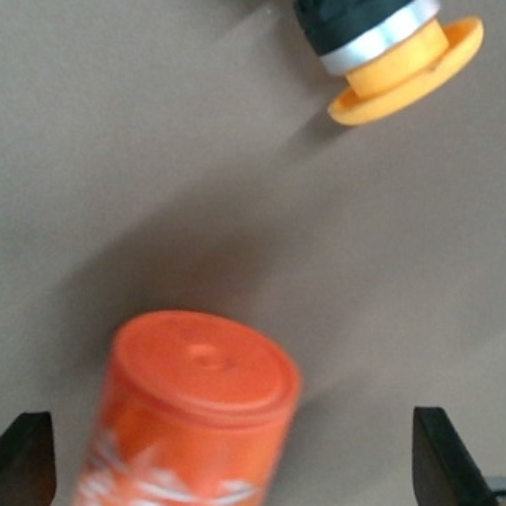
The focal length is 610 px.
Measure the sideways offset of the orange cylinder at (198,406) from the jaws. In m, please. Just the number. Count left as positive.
+0.005
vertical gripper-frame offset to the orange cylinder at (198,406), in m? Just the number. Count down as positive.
-0.022
